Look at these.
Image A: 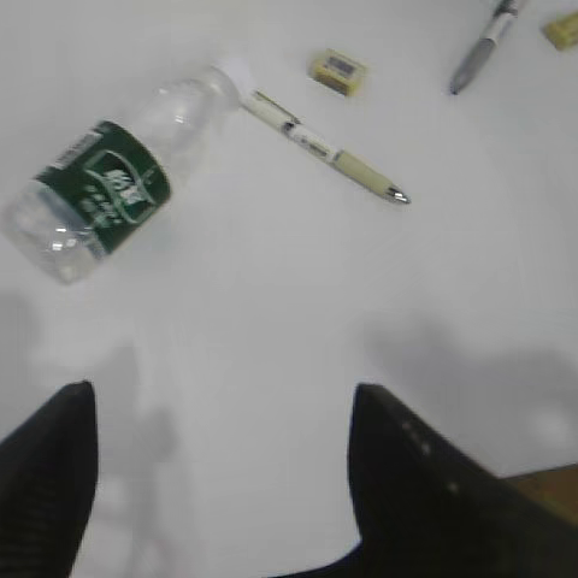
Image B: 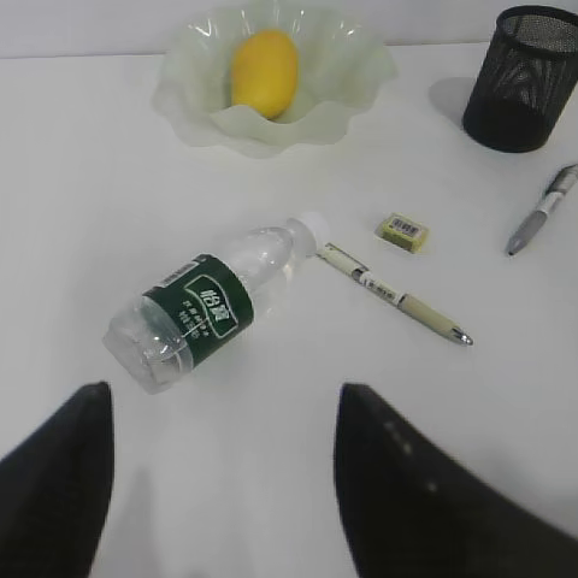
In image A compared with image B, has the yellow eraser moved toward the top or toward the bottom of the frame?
toward the top
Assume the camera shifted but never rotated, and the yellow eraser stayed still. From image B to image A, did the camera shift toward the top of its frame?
no
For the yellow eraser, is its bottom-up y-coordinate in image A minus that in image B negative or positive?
positive
